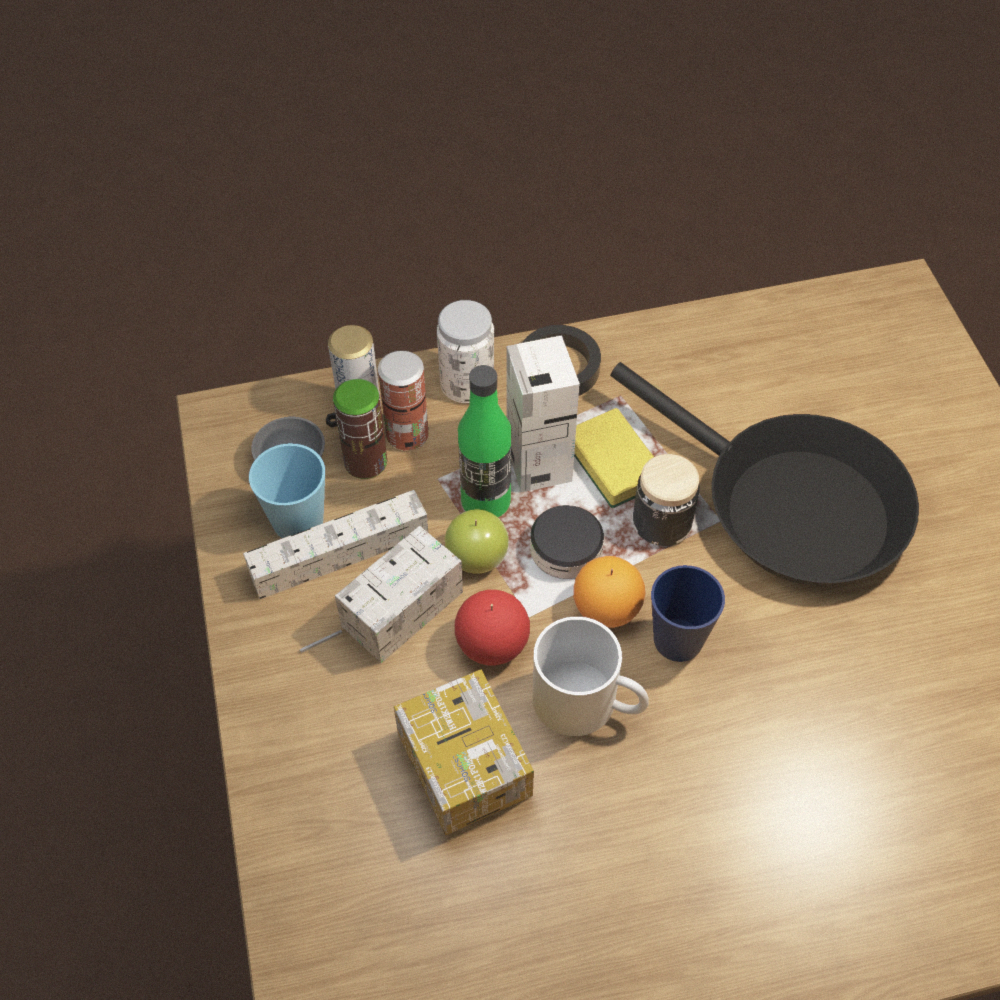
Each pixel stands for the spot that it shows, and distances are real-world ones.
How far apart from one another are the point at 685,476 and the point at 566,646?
0.781 ft

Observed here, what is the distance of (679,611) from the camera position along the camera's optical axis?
1467mm

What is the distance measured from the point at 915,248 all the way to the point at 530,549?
1848 mm

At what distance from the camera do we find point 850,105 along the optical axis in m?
3.284

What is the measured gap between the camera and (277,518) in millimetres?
1492

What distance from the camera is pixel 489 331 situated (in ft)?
5.173

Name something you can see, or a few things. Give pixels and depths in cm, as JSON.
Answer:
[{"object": "cup", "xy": [289, 484], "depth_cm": 155.0}]

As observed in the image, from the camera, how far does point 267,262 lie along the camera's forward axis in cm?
298.0

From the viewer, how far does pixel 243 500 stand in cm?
157.7

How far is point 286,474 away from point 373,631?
0.249m

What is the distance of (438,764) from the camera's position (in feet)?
4.306

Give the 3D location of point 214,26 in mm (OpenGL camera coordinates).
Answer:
(-759, 1259, -3476)

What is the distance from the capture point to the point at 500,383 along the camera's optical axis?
5.511ft

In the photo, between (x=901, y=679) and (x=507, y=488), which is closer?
(x=901, y=679)

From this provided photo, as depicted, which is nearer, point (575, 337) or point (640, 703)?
point (640, 703)

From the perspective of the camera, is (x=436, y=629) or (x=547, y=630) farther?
(x=436, y=629)

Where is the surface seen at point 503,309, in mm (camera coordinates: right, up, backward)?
(8, 422, -2895)

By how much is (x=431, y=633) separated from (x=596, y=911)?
1.172ft
